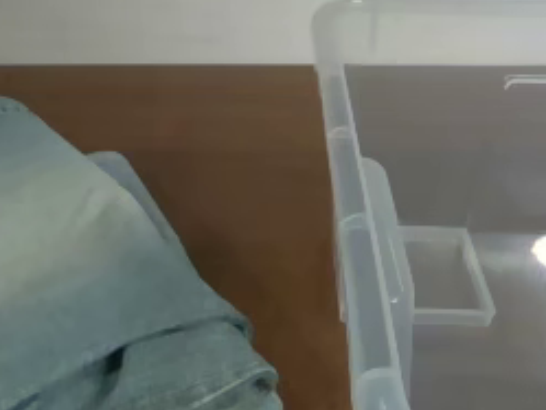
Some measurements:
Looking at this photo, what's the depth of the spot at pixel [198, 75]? 0.601 m
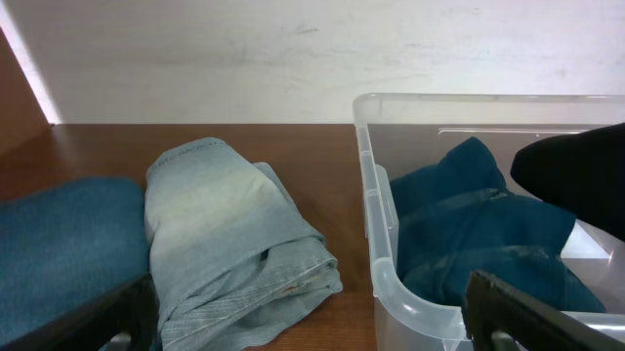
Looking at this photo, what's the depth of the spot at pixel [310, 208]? 0.402 m
